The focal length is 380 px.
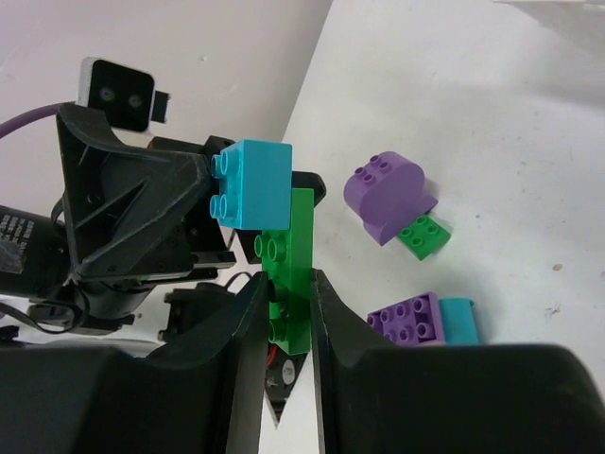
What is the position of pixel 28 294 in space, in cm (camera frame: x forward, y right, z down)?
(24.3, -18.1, 4.3)

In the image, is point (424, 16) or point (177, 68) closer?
point (424, 16)

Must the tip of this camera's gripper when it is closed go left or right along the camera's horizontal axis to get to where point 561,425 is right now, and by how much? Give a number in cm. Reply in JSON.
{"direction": "right", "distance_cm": 2.6}

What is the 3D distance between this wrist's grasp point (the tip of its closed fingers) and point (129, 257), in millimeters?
77

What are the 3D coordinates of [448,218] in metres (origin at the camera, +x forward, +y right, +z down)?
(0.311, 0.120, -0.009)

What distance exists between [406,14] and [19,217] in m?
0.426

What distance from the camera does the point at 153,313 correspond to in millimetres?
445

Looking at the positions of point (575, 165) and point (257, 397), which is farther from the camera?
point (575, 165)

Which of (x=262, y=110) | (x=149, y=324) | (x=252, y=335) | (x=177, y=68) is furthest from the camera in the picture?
(x=262, y=110)

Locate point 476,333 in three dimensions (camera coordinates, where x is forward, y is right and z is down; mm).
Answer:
(266, 124, 74)

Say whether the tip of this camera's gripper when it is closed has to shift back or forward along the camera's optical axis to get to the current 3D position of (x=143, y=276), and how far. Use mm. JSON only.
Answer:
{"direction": "forward", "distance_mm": 44}

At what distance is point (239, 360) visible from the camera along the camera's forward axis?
3.35 inches

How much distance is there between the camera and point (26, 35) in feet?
1.779

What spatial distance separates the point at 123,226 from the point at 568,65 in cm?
29.4

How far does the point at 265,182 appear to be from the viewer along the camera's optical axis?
0.438 feet

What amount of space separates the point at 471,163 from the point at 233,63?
1.680 feet

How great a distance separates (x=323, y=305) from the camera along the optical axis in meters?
0.106

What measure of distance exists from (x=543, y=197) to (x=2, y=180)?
737mm

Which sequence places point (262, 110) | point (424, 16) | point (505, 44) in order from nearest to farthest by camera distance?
point (505, 44), point (424, 16), point (262, 110)

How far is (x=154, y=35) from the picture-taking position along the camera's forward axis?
606 mm

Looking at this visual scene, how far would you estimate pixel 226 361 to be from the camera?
0.078 metres

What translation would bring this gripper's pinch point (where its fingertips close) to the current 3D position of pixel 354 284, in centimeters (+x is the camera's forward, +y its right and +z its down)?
(25.5, 5.9, 4.0)

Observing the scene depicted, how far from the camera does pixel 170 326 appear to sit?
0.442m

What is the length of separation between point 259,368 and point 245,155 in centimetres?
7.3

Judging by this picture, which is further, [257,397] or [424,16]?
[424,16]

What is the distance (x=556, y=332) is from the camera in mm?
222

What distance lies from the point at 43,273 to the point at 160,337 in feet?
0.710
